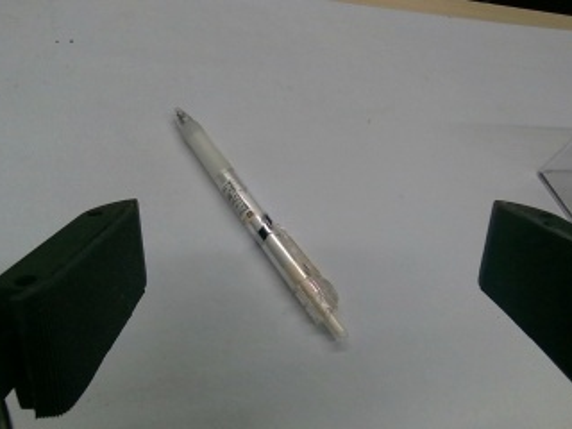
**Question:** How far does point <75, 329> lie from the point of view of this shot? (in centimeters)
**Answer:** 6.7 centimeters

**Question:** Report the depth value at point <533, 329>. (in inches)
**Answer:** 3.5 inches

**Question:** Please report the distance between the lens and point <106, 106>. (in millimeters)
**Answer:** 219 millimeters

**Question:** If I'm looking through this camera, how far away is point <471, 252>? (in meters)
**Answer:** 0.214 meters

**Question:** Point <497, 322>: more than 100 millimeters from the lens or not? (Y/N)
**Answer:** Y

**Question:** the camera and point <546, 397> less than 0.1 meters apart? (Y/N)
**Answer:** N

